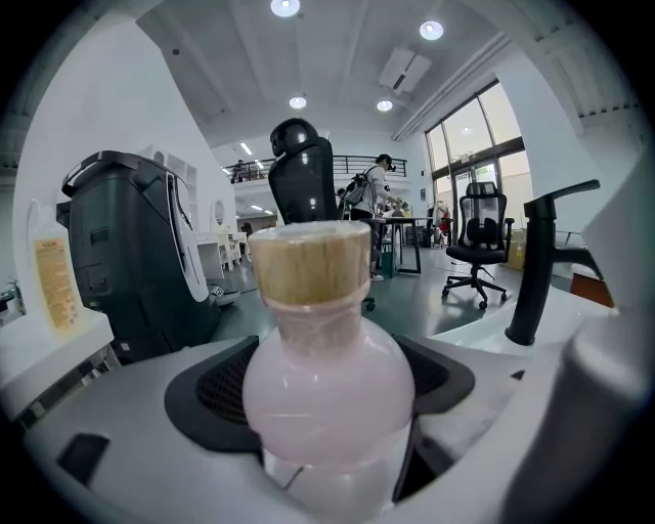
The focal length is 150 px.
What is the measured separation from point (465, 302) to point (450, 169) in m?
4.767

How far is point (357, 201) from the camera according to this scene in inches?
69.50

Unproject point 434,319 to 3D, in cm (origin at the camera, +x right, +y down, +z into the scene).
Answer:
(77.5, 41.7, 94.4)

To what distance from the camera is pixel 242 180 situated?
17.204 feet

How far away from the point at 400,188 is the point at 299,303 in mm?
7003

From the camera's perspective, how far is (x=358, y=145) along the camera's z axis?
5.053 meters

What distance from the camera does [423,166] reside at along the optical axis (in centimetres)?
446.0

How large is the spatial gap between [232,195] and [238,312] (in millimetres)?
3674

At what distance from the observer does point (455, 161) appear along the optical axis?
3297 millimetres

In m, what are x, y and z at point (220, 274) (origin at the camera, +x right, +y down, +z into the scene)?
(-1.744, 0.209, 2.244)

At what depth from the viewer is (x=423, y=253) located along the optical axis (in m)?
3.663

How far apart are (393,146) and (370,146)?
97.4cm

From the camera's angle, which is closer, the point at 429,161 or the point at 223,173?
the point at 223,173

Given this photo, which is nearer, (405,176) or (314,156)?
(314,156)

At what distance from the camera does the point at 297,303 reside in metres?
0.057

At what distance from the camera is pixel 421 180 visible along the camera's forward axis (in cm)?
473.1

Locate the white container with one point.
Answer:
(54, 274)
